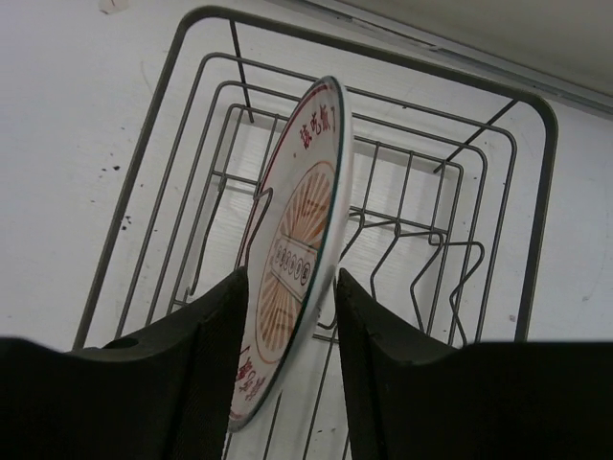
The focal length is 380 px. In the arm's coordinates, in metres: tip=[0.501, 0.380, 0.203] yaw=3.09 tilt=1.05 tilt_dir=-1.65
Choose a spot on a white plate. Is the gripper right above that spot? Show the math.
White plate: at (294, 232)
Where the gripper would land: (290, 280)
Offset right in the picture ≈ 0.002 m
Offset up in the picture ≈ 0.025 m
Picture right, in the arm's axes = (cos(yaw), sin(yaw)) = (cos(3.09), sin(3.09)) = (-0.999, 0.052)
Picture up, in the arm's axes = (-sin(yaw), cos(yaw)) = (-0.052, -0.999)
Move = offset right × picture right + offset up × picture up = 0.002 × (-0.999, 0.052) + 0.025 × (-0.052, -0.999) = (-0.003, -0.025) m
New position = tip + move = (0.501, 0.380) + (-0.003, -0.025) = (0.498, 0.355) m
Distance to move = √((-0.003)² + (-0.025)²) = 0.025 m
Lined up (within 0.02 m)? 0.025 ≥ 0.02, so no
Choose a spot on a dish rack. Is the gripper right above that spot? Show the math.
Dish rack: at (431, 268)
Where the gripper would land: (290, 280)
Offset right in the picture ≈ 0.127 m
Offset up in the picture ≈ 0.019 m
Picture right, in the arm's axes = (cos(yaw), sin(yaw)) = (cos(3.09), sin(3.09)) = (-0.999, 0.052)
Picture up, in the arm's axes = (-sin(yaw), cos(yaw)) = (-0.052, -0.999)
Move = offset right × picture right + offset up × picture up = 0.127 × (-0.999, 0.052) + 0.019 × (-0.052, -0.999) = (-0.128, -0.012) m
New position = tip + move = (0.501, 0.380) + (-0.128, -0.012) = (0.373, 0.368) m
Distance to move = √((-0.128)² + (-0.012)²) = 0.129 m
Lined up (within 0.02 m)? 0.129 ≥ 0.02, so no
